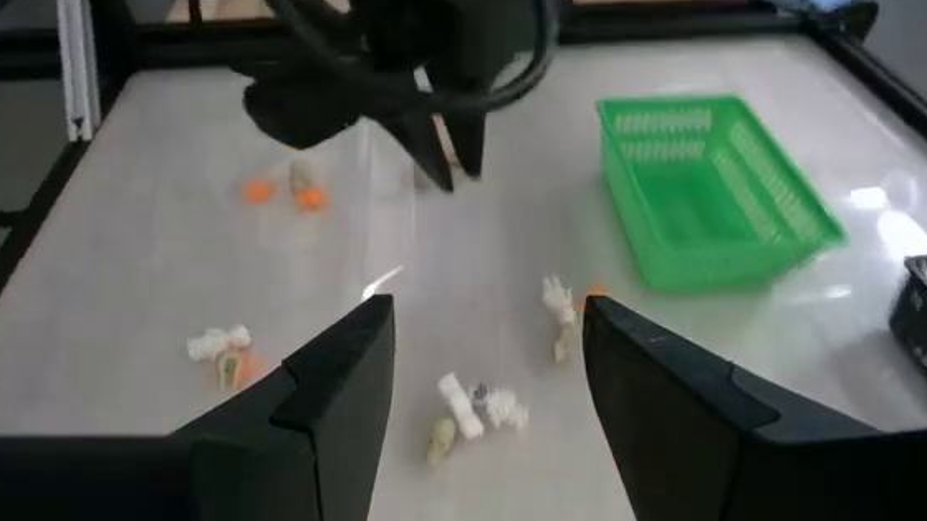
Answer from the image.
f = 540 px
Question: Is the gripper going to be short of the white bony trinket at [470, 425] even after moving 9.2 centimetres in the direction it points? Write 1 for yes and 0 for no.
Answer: 1

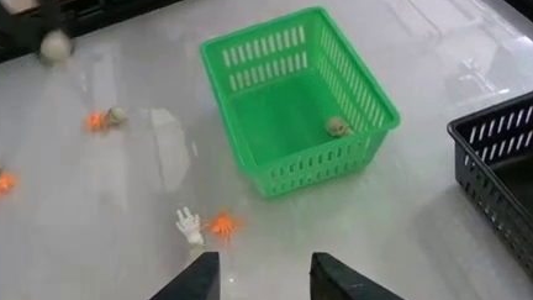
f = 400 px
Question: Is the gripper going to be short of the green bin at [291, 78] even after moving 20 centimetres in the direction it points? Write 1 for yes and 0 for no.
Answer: 1

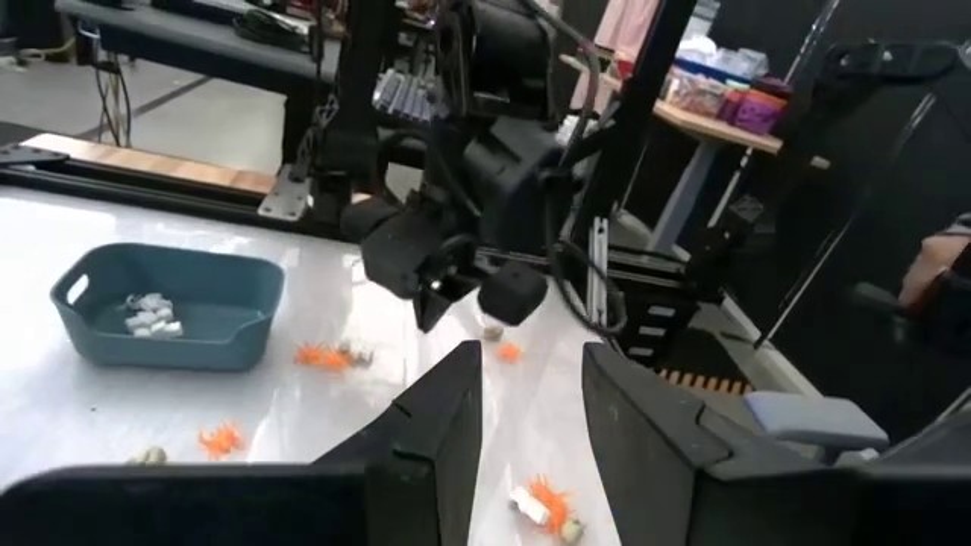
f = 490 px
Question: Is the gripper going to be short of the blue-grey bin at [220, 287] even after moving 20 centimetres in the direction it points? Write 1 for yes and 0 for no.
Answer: 1

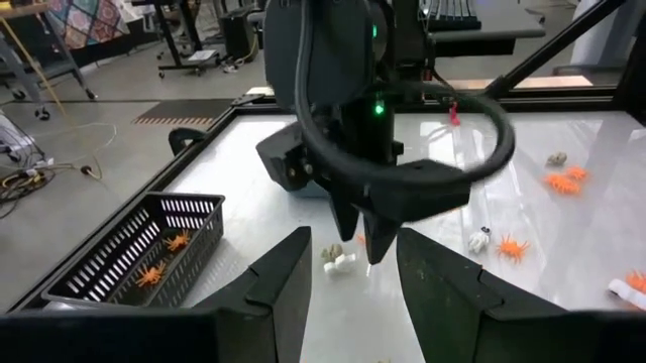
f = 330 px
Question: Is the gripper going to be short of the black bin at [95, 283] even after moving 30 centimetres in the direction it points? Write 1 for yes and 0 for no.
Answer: 0

